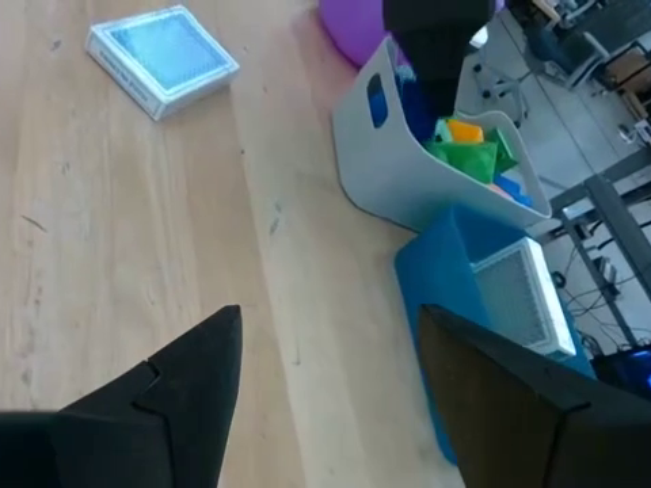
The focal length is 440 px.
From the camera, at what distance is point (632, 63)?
4.181 m

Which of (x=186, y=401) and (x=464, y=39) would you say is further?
(x=464, y=39)

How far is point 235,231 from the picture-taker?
0.922 ft

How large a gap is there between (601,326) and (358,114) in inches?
106.33

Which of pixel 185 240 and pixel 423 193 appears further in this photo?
pixel 423 193

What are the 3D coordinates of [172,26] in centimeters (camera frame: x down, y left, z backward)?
(-15.5, 10.9, -30.3)

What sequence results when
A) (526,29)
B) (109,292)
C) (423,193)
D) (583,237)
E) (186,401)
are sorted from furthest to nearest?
(526,29) → (583,237) → (423,193) → (109,292) → (186,401)

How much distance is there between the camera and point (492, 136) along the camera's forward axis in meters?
0.465

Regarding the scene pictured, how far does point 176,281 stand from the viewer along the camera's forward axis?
0.238 m

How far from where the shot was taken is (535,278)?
322mm

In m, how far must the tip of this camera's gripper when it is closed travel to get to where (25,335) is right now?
0.149

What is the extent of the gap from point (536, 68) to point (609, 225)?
5.904 ft

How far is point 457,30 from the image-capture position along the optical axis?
0.279 metres

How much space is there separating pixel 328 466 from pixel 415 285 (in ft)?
0.493

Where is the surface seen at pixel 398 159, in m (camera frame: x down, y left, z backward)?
(-0.062, -0.052, -0.330)

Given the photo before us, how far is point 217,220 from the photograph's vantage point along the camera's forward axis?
27.6cm

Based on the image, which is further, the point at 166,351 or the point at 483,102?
the point at 483,102

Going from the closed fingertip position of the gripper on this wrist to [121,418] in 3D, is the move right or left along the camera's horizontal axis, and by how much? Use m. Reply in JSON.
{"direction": "left", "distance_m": 0.027}

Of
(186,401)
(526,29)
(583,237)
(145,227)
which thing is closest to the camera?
(186,401)

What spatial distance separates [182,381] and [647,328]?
114.16 inches

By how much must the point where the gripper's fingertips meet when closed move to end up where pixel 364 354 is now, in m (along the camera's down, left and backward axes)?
(0.057, -0.025, -0.194)

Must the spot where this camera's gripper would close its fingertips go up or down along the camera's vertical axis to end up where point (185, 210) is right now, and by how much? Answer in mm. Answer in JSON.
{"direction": "up", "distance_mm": 39}

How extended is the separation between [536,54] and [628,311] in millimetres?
2153

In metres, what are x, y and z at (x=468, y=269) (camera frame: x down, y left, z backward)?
(0.017, -0.095, -0.305)

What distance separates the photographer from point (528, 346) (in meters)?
0.302

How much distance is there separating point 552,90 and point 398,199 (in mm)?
4623

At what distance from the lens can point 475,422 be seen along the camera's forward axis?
0.081 metres
